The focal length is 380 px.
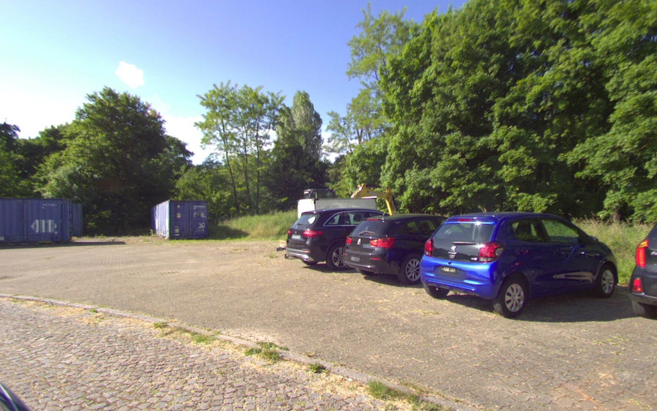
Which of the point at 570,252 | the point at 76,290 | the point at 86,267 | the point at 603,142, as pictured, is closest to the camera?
the point at 570,252

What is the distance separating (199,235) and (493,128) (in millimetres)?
19347

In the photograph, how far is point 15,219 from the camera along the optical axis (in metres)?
20.3

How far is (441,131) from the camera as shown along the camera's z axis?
76.4 ft

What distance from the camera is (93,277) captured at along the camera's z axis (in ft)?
33.7

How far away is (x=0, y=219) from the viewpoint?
65.7 ft

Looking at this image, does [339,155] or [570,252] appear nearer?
[570,252]

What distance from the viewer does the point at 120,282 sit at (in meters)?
9.19

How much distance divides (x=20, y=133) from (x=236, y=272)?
256 ft

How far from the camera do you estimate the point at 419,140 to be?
2391cm

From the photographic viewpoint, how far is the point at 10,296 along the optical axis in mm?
7462

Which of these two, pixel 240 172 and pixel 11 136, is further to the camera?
pixel 11 136

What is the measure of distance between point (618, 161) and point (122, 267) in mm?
19350

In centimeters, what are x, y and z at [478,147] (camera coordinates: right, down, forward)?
(784, -295, 2039)

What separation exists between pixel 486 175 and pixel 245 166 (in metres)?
31.7

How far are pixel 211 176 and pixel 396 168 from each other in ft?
76.0

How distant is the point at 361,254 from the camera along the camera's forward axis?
8.06 meters

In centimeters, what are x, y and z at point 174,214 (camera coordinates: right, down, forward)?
(-1009, 53, 2440)

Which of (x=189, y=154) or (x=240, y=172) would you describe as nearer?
(x=240, y=172)

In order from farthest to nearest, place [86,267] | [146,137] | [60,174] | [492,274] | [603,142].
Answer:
[146,137] → [60,174] → [603,142] → [86,267] → [492,274]

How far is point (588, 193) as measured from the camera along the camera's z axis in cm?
2147

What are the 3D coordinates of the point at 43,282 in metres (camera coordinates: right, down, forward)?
(-7.26, 1.92, 9.34)

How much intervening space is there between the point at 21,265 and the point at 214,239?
1247 centimetres
